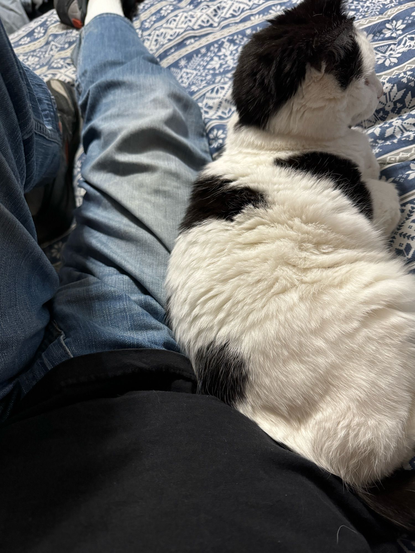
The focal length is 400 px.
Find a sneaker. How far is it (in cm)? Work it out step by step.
Position in the image: (62, 183)
Endpoints: (49, 241), (69, 85)
Span in pixels = √((69 - 49)² + (241 - 85)²) = 157 px
Actual span ≈ 24.0 cm
Distance from the camera = focal length × actual span / span in pixels = 400 × 24.0 / 157 = 61.1 cm
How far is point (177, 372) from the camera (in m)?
0.40
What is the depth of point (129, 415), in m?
0.35
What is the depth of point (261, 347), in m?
0.37
